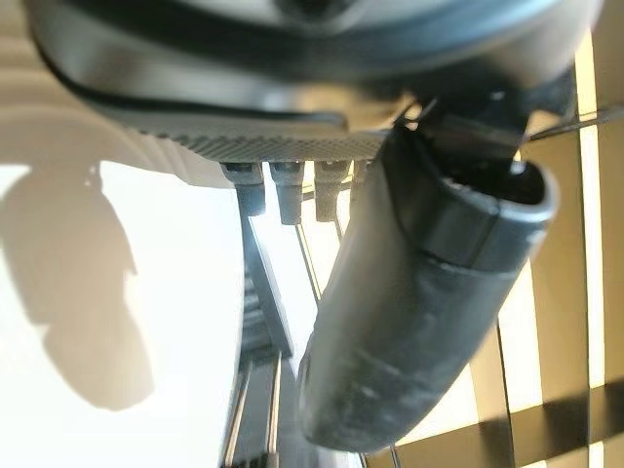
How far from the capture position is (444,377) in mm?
74

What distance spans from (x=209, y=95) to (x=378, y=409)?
3.37 inches

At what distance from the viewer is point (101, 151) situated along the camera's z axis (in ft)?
0.226

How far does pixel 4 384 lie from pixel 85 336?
0.053 feet

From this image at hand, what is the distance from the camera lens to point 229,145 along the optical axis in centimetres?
7.4

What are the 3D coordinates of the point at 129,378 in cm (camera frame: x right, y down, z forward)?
(-5.4, 3.7, 8.2)

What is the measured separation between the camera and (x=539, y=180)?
6.0 centimetres

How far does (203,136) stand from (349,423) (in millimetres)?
88

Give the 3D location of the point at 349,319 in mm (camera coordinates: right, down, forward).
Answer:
(6, 18, 73)

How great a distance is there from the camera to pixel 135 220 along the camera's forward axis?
0.080 metres

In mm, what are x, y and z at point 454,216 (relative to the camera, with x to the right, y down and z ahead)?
(23, -5, 53)

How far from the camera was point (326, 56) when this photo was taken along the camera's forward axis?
0.047 meters

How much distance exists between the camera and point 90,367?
72mm

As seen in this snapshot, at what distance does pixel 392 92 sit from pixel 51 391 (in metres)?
0.092

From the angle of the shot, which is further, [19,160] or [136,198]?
[136,198]

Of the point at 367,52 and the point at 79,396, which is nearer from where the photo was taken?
the point at 367,52

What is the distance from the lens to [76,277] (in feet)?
0.219

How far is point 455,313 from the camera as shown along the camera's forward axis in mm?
63

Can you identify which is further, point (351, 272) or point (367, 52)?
point (351, 272)

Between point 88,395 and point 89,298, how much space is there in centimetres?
2.3

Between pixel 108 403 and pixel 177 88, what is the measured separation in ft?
0.252
